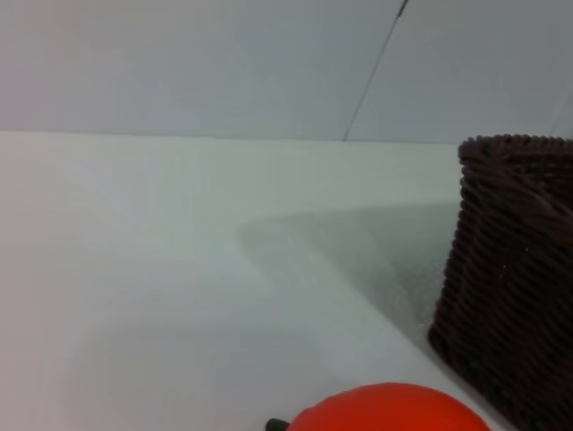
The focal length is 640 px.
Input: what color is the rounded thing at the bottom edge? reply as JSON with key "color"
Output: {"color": "red"}
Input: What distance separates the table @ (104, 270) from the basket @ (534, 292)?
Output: 226mm.
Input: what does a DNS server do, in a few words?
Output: Translates domain names to IP addresses
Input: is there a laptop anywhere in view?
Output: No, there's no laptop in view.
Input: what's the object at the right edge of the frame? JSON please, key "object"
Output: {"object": "dark brown woven basket"}
